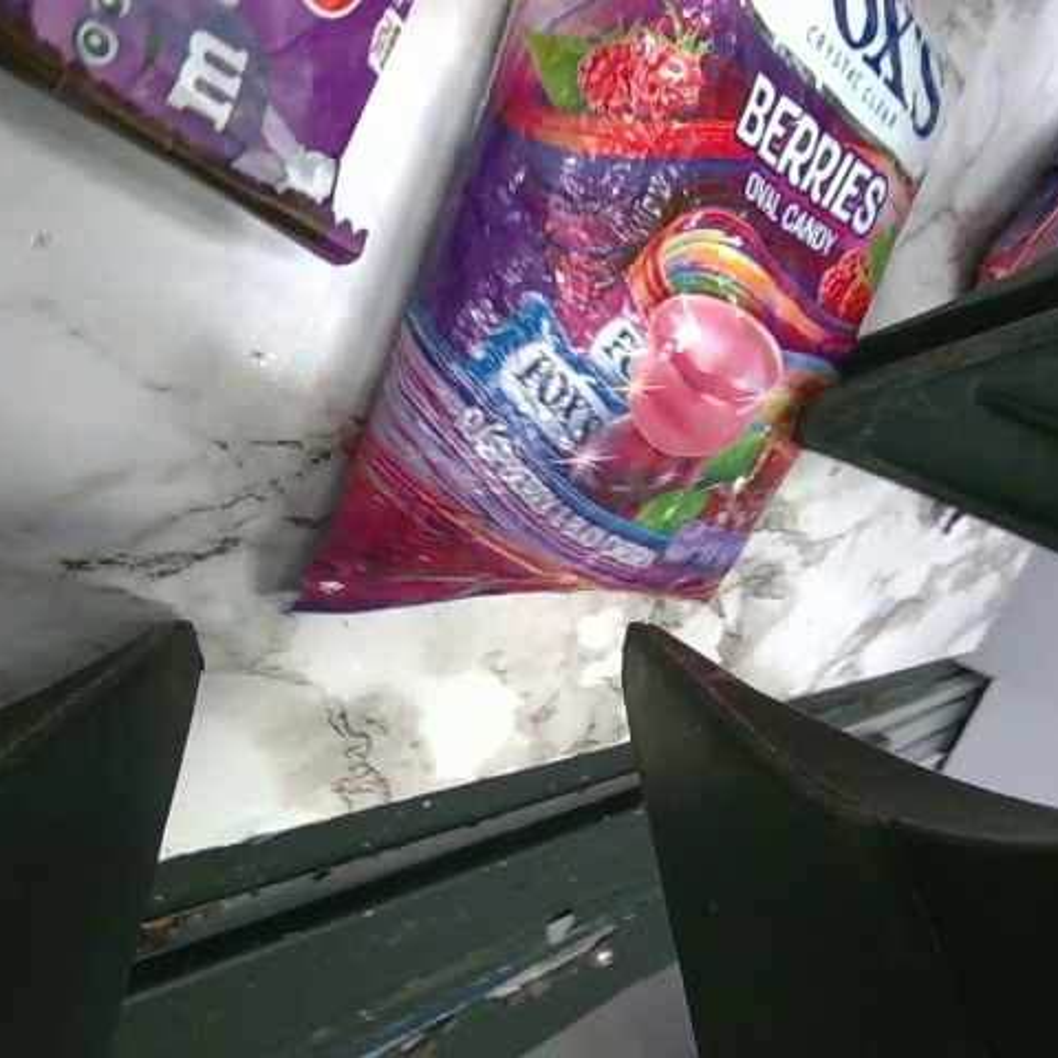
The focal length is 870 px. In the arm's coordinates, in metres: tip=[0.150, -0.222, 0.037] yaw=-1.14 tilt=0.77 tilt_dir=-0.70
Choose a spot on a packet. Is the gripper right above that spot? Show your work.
Packet: at (693, 175)
Going straight down, the gripper lands at: (339, 597)
Gap right in the picture ~ 0.066 m
Gap up in the picture ~ 0.069 m
Picture right, in the arm's axes = (cos(yaw), sin(yaw)) = (cos(-1.14), sin(-1.14)) = (0.418, -0.909)
Picture up, in the arm's axes = (-sin(yaw), cos(yaw)) = (0.909, 0.418)
Move = gap right * picture right + gap up * picture up = 0.066 * (0.418, -0.909) + 0.069 * (0.909, 0.418) = (0.090, -0.031) m
New position = tip + move = (0.150, -0.222) + (0.090, -0.031) = (0.240, -0.253) m
Length of the move = sqrt(0.090**2 + (-0.031)**2) = 0.095 m
Lined up (within 0.02 m)? 0.095 >= 0.02, so no
